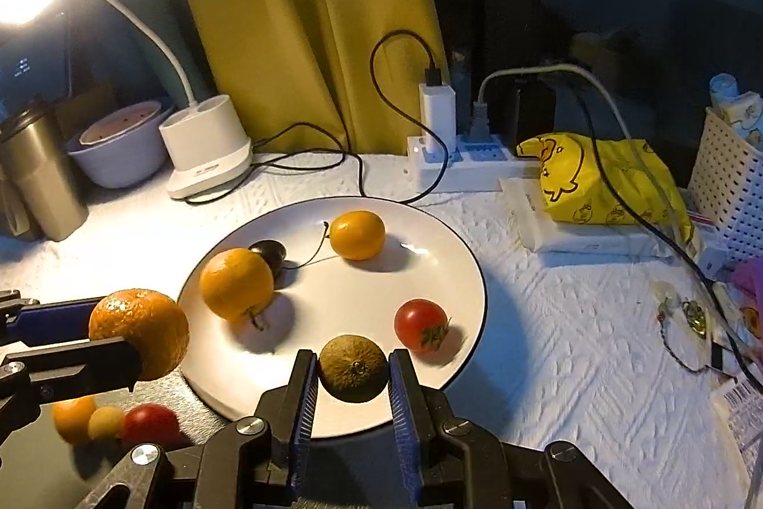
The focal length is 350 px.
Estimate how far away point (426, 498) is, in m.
0.07
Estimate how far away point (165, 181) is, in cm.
37.9
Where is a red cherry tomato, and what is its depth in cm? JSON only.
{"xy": [421, 325], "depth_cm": 16.4}
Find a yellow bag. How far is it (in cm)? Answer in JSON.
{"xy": [596, 184], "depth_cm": 18.7}
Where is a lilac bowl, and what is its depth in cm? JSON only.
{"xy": [118, 149], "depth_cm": 31.9}
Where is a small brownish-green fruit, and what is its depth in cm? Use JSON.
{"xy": [354, 367], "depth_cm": 11.1}
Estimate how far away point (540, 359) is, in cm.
17.0
